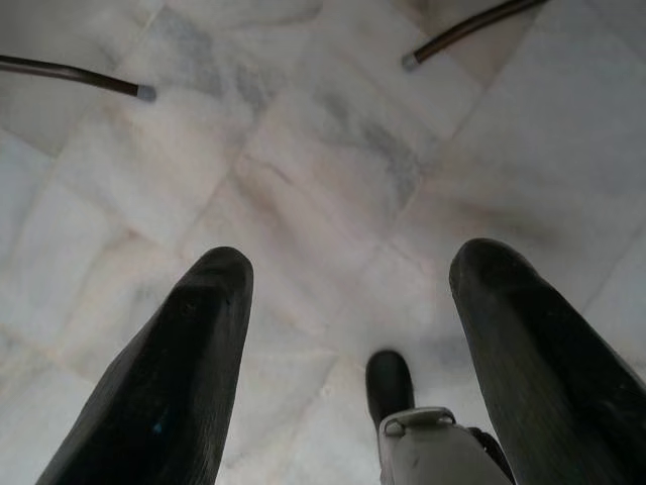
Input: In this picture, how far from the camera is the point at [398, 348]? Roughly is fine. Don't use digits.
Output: sixty-three centimetres
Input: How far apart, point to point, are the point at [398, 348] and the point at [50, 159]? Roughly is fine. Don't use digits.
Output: sixty-six centimetres
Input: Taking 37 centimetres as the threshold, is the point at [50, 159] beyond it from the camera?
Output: yes
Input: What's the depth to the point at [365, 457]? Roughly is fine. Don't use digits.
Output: sixty-two centimetres
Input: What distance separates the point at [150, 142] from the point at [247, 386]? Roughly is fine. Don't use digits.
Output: forty-three centimetres
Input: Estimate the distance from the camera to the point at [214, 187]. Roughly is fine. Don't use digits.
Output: sixty-seven centimetres
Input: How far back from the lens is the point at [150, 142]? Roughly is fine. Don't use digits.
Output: sixty-nine centimetres
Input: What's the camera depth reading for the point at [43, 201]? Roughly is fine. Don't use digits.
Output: sixty-nine centimetres
